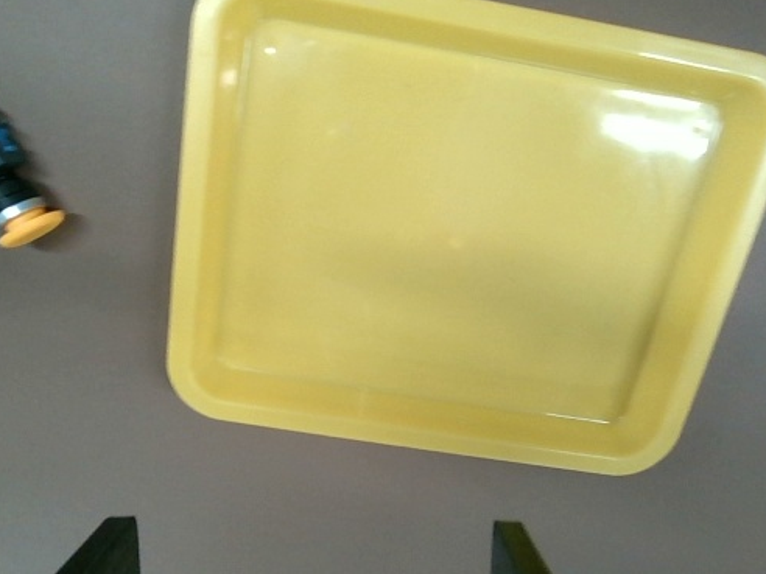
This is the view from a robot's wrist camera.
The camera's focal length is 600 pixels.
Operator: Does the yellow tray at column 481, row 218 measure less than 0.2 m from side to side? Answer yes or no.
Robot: no
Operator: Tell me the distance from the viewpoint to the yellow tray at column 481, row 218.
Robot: roughly 37.4 cm
